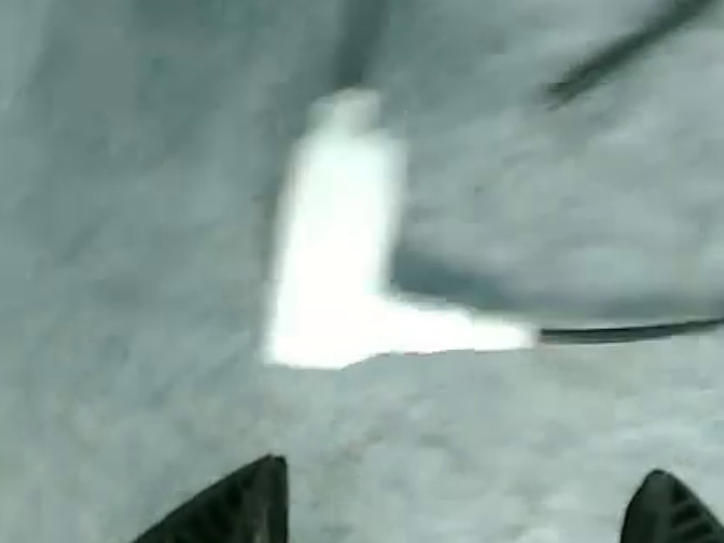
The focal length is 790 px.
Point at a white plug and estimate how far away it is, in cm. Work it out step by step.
Location: (336, 317)
Endpoints: (372, 93), (400, 351)
Size in the image = sqrt((400 - 372)^2 + (351 - 93)^2) = 260 px
Actual size ≈ 6.2 cm
Depth = focal length * actual size / size in the image = 790 * 6.2 / 260 = 18.8 cm
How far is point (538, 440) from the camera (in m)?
0.201
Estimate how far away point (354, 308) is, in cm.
19.4
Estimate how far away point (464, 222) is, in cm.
19.1
